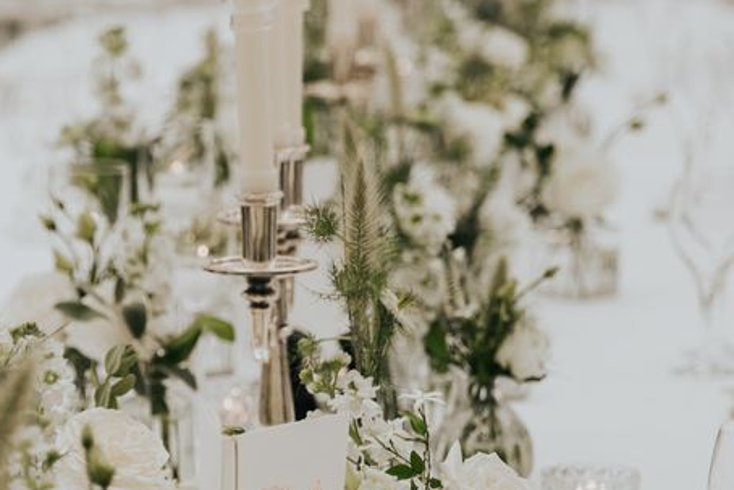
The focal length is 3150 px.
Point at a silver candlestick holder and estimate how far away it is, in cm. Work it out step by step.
Location: (270, 282)
Opposite edges: (270, 424), (283, 156)
Apparent size = sqrt((283 - 270)^2 + (424 - 156)^2) = 268 px
Real size: about 19.4 cm
Distance from the camera = focal length * real size / apparent size = 3150 * 19.4 / 268 = 228.0 cm
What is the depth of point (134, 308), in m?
2.534
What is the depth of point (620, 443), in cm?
289.1
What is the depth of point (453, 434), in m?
2.647
